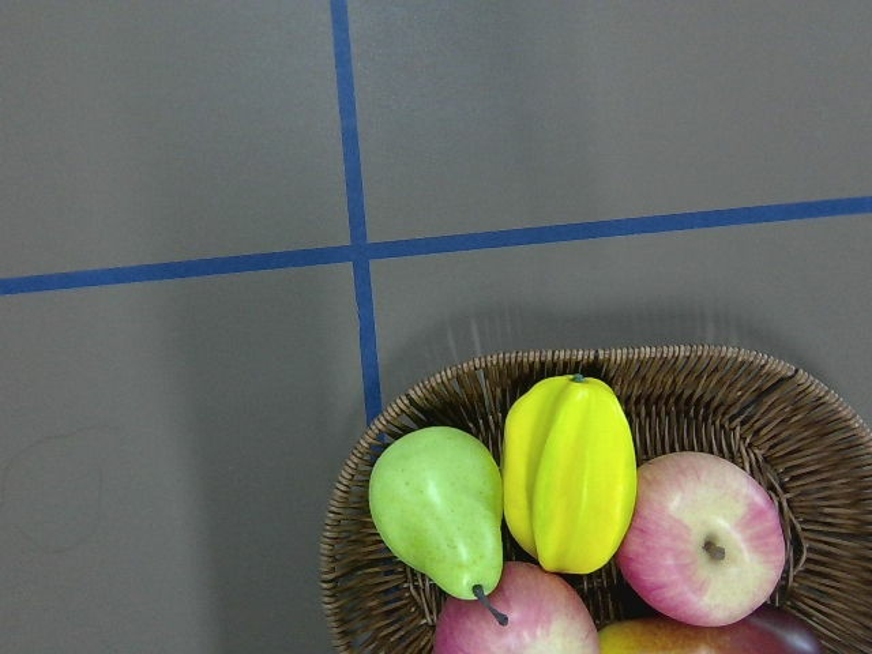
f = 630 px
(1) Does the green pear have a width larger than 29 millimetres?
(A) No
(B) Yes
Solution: B
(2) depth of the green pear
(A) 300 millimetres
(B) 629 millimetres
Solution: A
